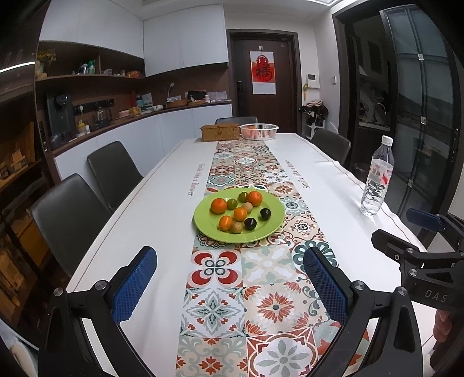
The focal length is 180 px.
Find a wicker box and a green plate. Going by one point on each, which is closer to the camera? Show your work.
Wicker box: at (211, 132), depth ≈ 113.0 cm
Green plate: at (206, 220), depth ≈ 41.9 cm
Depths: 41.9 < 113.0
Closer to the camera: green plate
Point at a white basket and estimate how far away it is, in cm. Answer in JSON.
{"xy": [253, 131], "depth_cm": 105.9}
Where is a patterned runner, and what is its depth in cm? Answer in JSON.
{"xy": [255, 317], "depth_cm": 22.5}
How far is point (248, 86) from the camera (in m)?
2.138
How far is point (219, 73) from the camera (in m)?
1.889
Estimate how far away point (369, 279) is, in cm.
23.5
